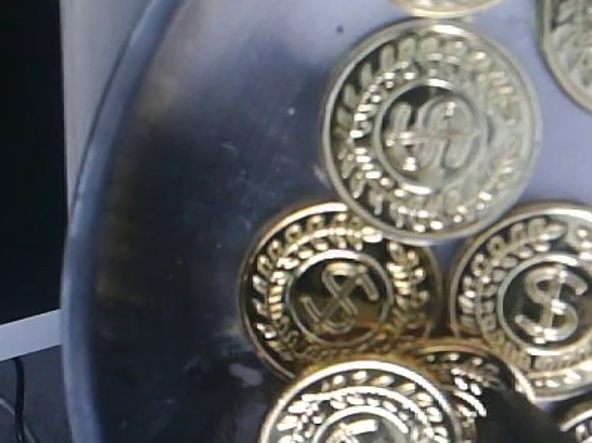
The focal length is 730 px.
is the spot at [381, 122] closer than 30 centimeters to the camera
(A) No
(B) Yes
B
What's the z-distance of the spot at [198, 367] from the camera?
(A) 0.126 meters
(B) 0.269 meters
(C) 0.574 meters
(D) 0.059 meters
A
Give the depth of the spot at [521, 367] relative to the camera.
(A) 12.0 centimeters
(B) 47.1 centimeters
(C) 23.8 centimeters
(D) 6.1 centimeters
A
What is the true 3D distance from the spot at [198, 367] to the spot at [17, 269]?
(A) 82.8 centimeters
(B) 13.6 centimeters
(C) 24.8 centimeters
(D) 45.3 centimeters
C
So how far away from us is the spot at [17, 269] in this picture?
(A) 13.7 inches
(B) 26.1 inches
A
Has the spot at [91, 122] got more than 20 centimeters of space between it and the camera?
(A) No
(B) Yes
A
